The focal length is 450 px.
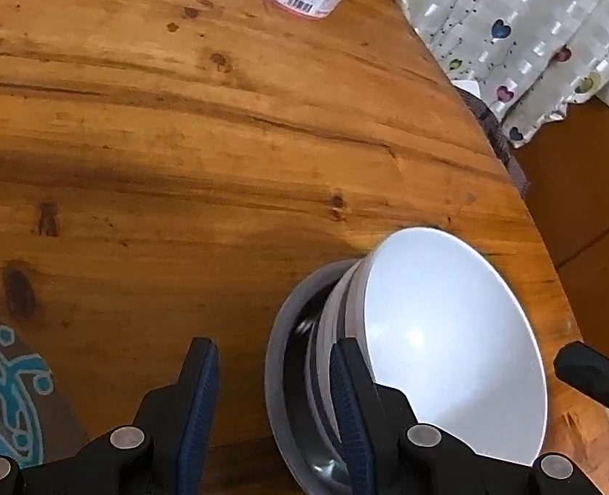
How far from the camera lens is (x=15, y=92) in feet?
0.677

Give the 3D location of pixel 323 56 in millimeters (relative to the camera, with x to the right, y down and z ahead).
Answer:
(20, -176, 388)

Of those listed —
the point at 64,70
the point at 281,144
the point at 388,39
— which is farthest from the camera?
the point at 388,39

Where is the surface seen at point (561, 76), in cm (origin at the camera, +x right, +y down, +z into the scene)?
(58.5, -37.5, 83.4)

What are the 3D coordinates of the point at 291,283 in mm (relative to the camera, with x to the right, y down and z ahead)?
(-7, 19, 235)

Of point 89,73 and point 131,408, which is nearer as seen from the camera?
point 131,408

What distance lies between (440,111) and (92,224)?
381 mm

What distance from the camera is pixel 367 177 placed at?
0.316 m

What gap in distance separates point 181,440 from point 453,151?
1.295ft

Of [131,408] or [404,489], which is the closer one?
[404,489]

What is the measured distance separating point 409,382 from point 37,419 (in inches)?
5.49

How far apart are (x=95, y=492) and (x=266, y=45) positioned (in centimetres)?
36.1

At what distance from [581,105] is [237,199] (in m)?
1.019

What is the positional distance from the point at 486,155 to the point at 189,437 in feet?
1.481

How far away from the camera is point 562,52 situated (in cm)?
80.3

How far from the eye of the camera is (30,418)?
0.379 feet

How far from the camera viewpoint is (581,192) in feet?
3.019

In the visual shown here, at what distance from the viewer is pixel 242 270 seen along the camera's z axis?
0.735 ft

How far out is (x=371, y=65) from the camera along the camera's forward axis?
428mm

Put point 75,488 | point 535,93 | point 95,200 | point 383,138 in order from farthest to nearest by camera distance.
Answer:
1. point 535,93
2. point 383,138
3. point 95,200
4. point 75,488

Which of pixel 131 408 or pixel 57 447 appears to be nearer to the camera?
pixel 57 447

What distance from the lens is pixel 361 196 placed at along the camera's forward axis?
302 mm

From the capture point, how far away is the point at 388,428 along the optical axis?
0.084m
